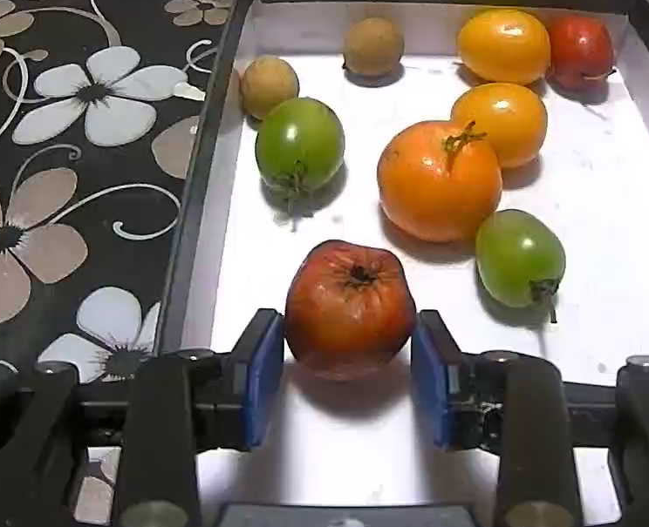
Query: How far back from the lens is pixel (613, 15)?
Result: Looks like 9.9 in.
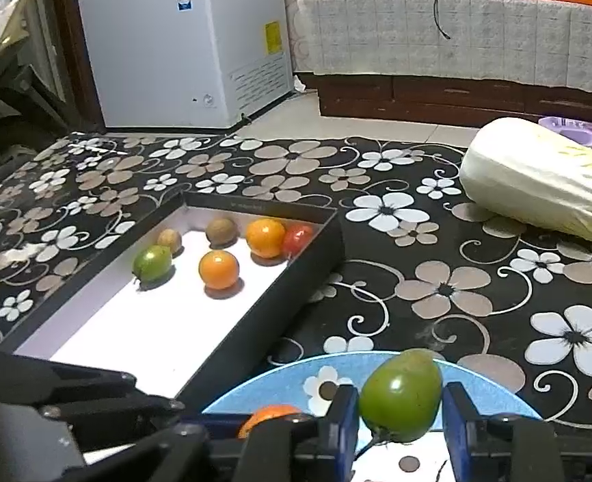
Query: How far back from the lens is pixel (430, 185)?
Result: Looks like 19.8 in.
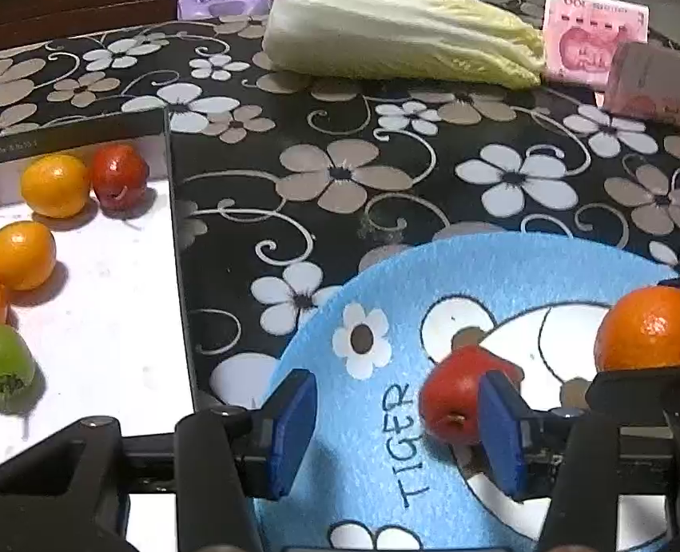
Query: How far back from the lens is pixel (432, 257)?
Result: Looks like 9.3 in.
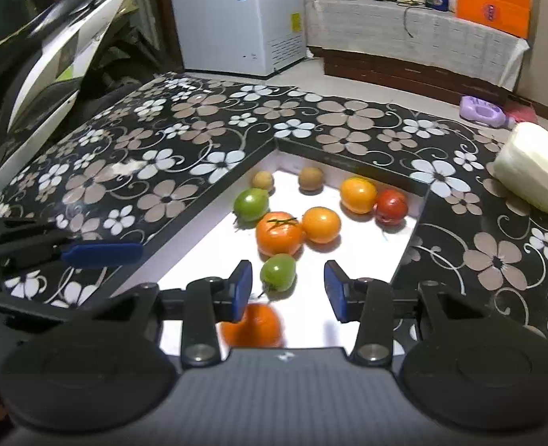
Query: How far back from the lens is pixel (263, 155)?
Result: Looks like 12.2 in.
